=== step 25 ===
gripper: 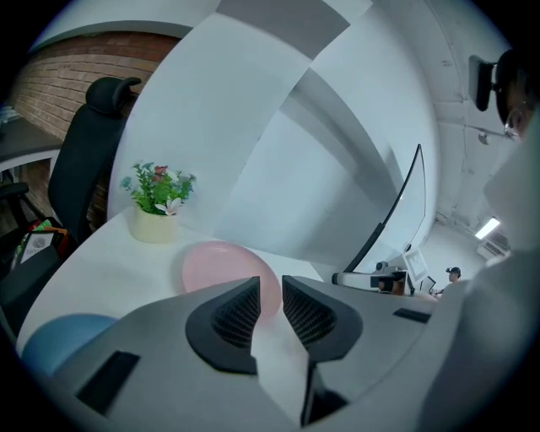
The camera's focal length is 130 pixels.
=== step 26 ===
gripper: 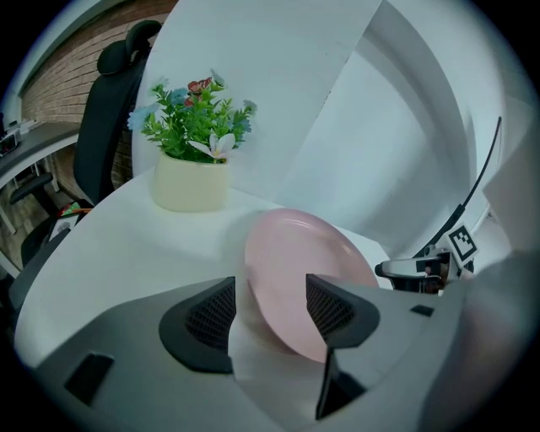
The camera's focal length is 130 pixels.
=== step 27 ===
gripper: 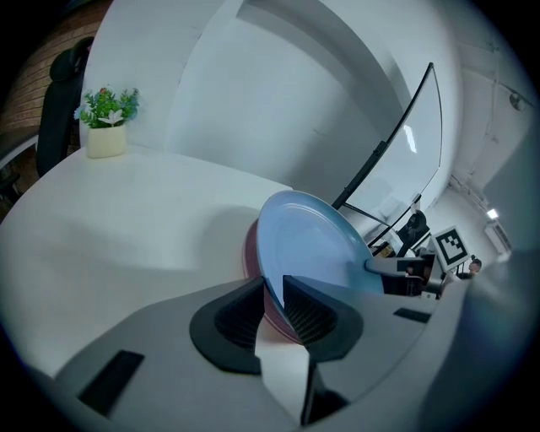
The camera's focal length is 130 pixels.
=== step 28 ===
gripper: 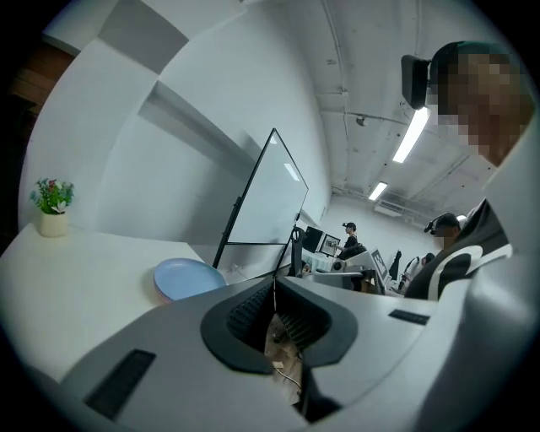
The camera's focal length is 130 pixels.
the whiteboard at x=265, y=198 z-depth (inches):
40.6
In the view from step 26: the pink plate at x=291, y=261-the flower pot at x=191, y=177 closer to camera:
flower pot
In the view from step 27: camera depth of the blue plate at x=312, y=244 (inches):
7.2
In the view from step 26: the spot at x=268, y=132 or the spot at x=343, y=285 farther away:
spot at x=268, y=132
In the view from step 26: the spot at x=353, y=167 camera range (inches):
17.4
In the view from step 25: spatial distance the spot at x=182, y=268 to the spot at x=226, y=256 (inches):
5.5
